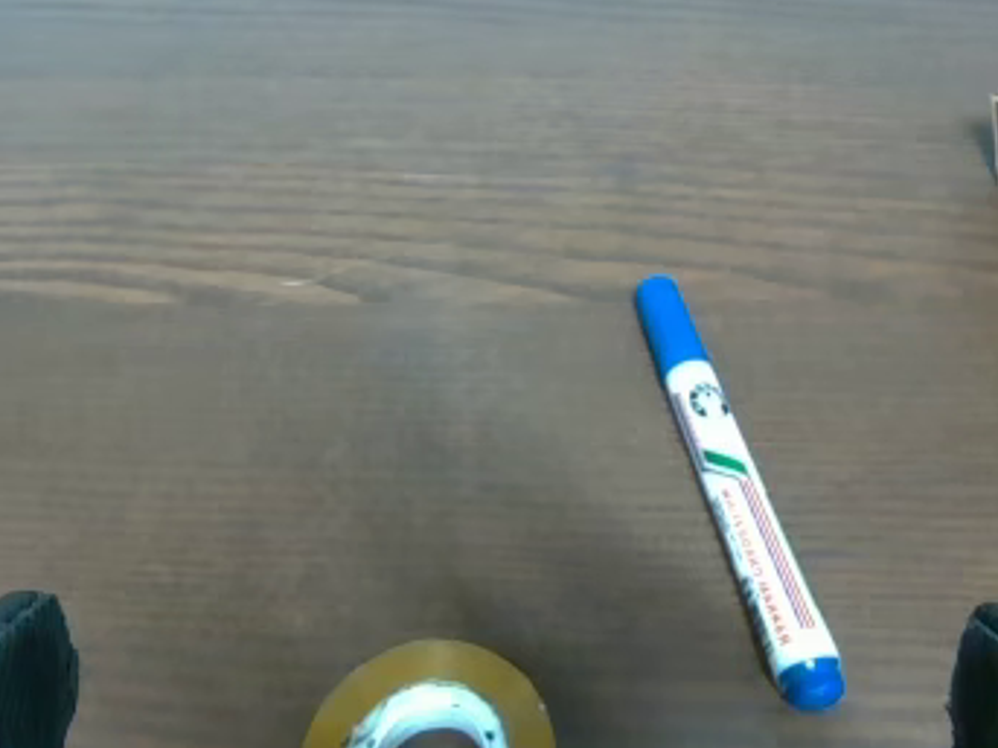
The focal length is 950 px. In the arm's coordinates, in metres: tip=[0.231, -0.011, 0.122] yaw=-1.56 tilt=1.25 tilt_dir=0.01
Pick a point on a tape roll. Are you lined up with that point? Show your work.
Tape roll: pixel (429, 688)
Going straight down, the gripper lands: below the picture
Error right in the picture ≈ -0.015 m
Error up in the picture ≈ 0.049 m
Picture right, in the arm's axes = (cos(yaw), sin(yaw)) = (cos(-1.56), sin(-1.56)) = (0.011, -1.000)
Picture up, in the arm's axes = (-sin(yaw), cos(yaw)) = (1.000, 0.011)
Move = error right × picture right + error up × picture up = -0.015 × (0.011, -1.000) + 0.049 × (1.000, 0.011) = (0.049, 0.016) m
Goal = tip + move = (0.231, -0.011) + (0.049, 0.016) = (0.280, 0.005) m
Distance to move = √(0.049² + 0.016²) = 0.052 m
Lined up (within 0.02 m)? 0.052 ≥ 0.02, so no
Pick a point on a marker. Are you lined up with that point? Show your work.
Marker: pixel (798, 638)
Going straight down, the gripper lands: below the picture
Error right in the picture ≈ 0.072 m
Error up in the picture ≈ 0.062 m
Picture right, in the arm's axes = (cos(yaw), sin(yaw)) = (cos(-1.56), sin(-1.56)) = (0.011, -1.000)
Picture up, in the arm's axes = (-sin(yaw), cos(yaw)) = (1.000, 0.011)
Move = error right × picture right + error up × picture up = 0.072 × (0.011, -1.000) + 0.062 × (1.000, 0.011) = (0.063, -0.071) m
Goal = tip + move = (0.231, -0.011) + (0.063, -0.071) = (0.294, -0.082) m
Distance to move = √(0.063² + (-0.071)²) = 0.095 m
Lined up (within 0.02 m)? 0.095 ≥ 0.02, so no
